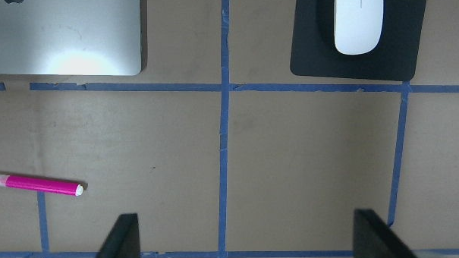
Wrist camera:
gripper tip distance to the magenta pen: 39.9 centimetres
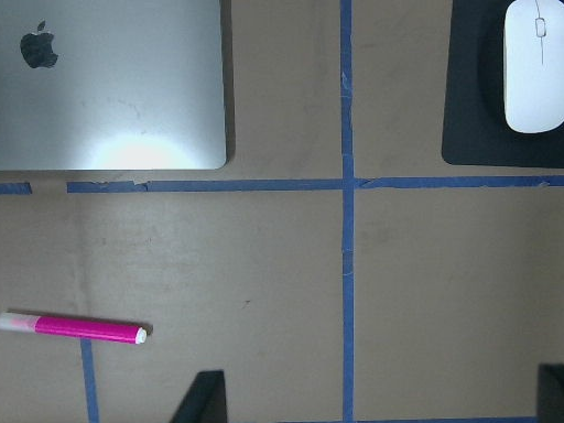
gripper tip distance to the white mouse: 34.4 centimetres
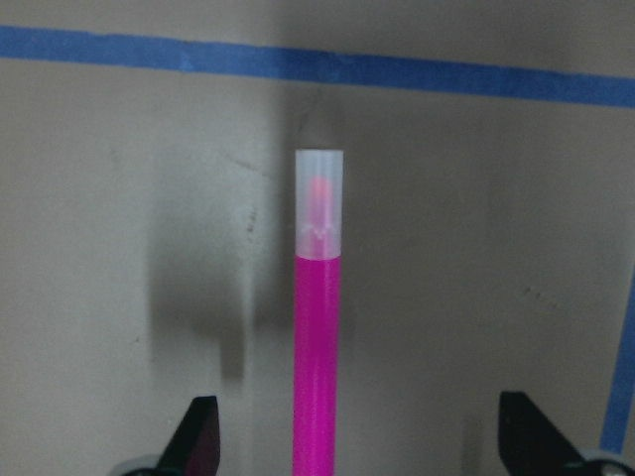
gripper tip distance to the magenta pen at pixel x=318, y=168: 8.3 centimetres
